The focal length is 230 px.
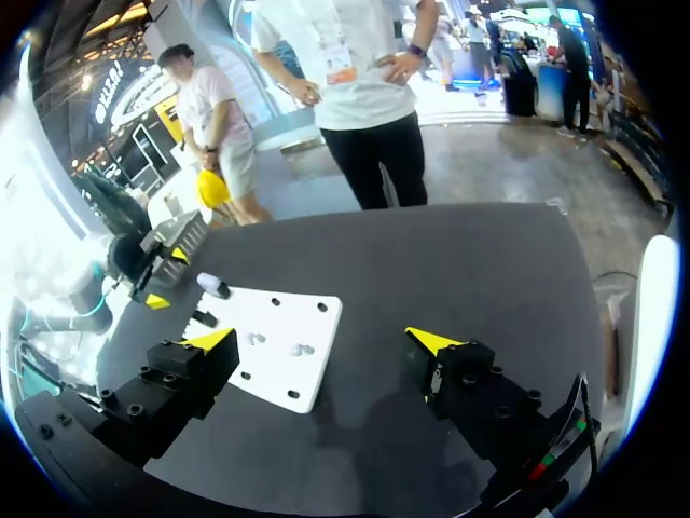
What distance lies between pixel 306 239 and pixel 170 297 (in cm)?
39.0

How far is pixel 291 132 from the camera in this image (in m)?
1.03

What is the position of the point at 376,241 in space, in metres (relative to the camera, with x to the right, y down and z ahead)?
(0.071, -0.019, 0.355)

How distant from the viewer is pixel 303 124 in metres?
1.04

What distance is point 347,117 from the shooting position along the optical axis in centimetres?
61.5

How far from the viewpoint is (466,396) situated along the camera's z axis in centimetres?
5.0

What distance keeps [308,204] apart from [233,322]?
1.48m

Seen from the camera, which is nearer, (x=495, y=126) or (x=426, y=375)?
(x=426, y=375)

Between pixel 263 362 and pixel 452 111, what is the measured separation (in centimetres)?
290.6

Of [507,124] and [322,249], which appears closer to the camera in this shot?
[322,249]

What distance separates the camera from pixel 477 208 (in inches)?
12.45

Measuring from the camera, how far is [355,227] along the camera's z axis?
0.39 m

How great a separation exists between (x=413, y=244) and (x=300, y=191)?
1.75 meters

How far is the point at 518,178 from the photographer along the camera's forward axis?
1163 mm

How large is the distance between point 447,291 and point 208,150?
4.246ft

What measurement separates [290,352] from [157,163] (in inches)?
228.90

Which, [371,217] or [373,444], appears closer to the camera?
[373,444]

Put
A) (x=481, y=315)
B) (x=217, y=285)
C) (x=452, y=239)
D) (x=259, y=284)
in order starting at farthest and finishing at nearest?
(x=259, y=284) → (x=217, y=285) → (x=452, y=239) → (x=481, y=315)

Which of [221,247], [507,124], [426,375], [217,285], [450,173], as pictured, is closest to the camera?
[426,375]

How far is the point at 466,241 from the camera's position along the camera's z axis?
0.29 m

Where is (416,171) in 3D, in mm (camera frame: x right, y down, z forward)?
(312, -302, 762)

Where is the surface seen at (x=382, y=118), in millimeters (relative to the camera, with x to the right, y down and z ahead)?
(153, -410, 595)

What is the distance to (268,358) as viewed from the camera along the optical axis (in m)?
0.28
